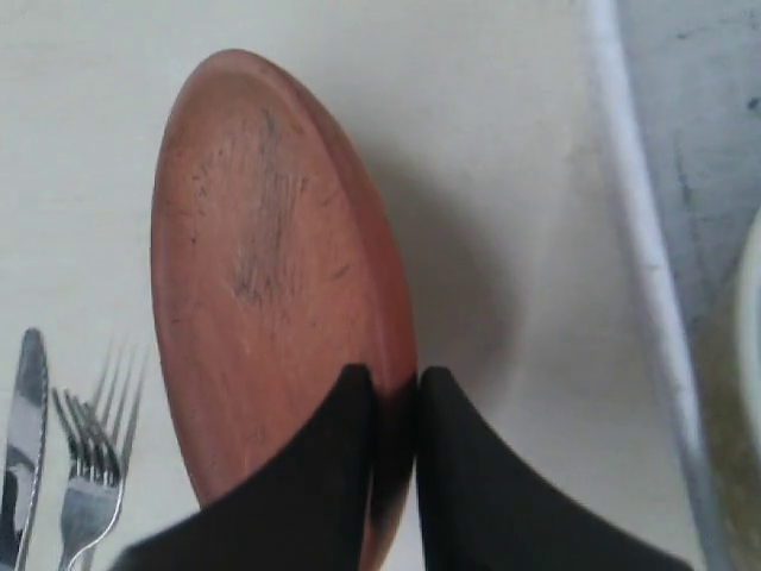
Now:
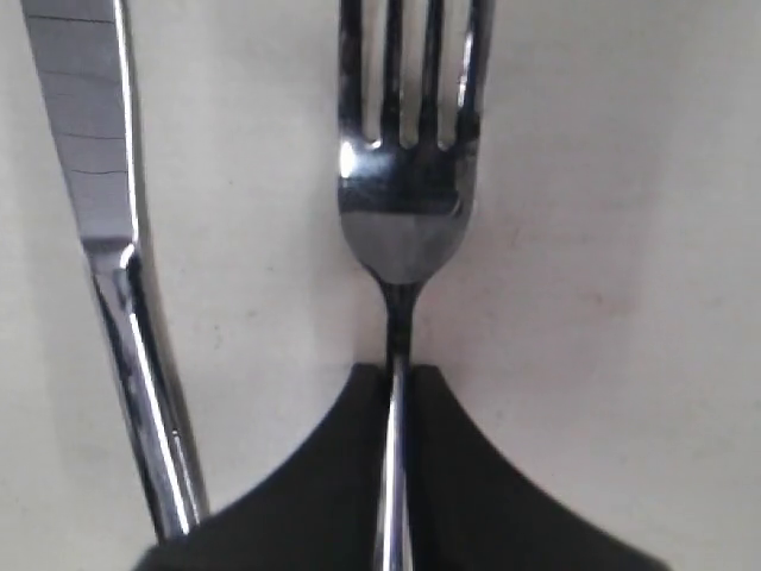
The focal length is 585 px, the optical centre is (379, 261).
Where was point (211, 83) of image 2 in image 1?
[58, 518]
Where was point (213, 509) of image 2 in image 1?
out of view
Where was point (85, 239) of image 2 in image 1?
out of view
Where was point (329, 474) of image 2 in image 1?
on the gripper
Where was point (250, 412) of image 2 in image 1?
out of view
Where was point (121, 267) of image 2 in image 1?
out of view
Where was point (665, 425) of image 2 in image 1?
out of view
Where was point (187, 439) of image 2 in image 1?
out of view
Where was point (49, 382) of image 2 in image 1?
out of view
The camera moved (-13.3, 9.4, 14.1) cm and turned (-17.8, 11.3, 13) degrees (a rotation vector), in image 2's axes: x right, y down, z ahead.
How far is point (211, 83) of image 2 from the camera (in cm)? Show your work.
Same point in image 1: (58, 518)
Lens distortion: small
Without the rotation = (58, 518) rotated by (17.8, -11.3, -13) degrees = (-15, 418)
Parallax in y = 418 - 83 = 335 px
Pixels from centre = 418 - 261 = 157 px
Depth = (focal length * move down - pixels from centre * move ahead) / parallax = (585 * 9.4 - 157 * 14.1) / 335 = (5499 - 2213.7) / 335 = 3285.3 / 335 = 9.8 cm
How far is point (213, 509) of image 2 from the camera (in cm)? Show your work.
Same point in image 1: out of view, so can't triangulate
Depth by eye ~ 13.4 cm
